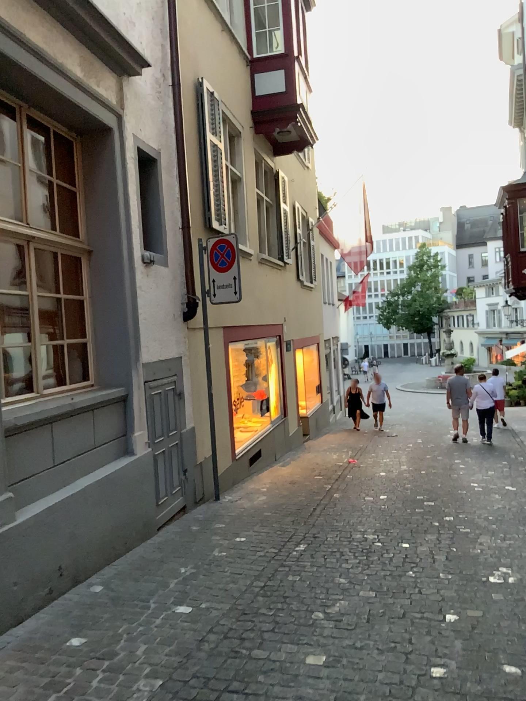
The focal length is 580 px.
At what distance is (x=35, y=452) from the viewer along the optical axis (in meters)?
3.88

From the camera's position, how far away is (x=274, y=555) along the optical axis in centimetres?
469

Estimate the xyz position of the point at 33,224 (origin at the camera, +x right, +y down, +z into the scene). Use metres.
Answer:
(-1.83, -0.95, 4.68)

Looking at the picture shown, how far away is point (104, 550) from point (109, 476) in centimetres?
56

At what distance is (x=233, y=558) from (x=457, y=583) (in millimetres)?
1702

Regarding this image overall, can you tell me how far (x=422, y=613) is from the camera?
3.52m

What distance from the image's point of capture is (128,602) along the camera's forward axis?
381 centimetres

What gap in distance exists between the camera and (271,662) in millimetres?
2994

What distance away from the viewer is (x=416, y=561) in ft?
14.6

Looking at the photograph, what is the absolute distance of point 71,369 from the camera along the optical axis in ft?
16.2

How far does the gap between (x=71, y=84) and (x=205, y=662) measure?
159 inches

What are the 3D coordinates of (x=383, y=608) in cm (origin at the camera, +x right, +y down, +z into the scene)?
(75, 164, 361)

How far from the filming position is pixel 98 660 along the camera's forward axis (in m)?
3.06

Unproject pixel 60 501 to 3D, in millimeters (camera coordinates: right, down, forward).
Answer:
(-1370, 1076, 3973)

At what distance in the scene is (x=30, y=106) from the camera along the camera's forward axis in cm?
457
